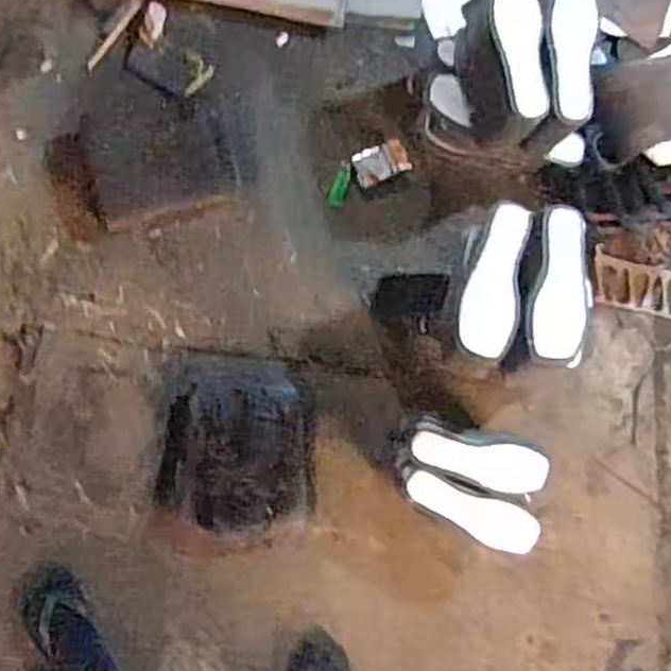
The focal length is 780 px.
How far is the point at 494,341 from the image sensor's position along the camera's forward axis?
1.16 m

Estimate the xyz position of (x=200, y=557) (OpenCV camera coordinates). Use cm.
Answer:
(-23.1, 37.9, 131.8)

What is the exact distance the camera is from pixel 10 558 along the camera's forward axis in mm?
1284

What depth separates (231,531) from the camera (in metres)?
1.33

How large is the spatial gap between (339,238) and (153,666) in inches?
32.04

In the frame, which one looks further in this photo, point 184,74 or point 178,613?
point 184,74

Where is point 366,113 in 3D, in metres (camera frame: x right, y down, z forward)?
(0.057, -0.418, 1.487)

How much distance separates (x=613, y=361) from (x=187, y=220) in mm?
822

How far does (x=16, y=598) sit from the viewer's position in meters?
1.27

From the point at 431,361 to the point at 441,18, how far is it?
64.2cm

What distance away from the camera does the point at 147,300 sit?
1369mm

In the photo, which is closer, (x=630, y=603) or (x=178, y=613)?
(x=178, y=613)

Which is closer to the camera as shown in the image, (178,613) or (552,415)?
(178,613)

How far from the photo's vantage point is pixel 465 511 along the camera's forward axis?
4.126 feet

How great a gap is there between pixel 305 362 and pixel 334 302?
0.13 meters

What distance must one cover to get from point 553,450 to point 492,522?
278mm

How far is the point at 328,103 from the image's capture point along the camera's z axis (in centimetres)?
148.5

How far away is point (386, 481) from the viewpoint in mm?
1383

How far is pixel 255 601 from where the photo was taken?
1.33 m

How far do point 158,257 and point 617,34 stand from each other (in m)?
0.95

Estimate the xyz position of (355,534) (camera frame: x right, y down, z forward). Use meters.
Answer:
(0.033, 0.349, 1.379)
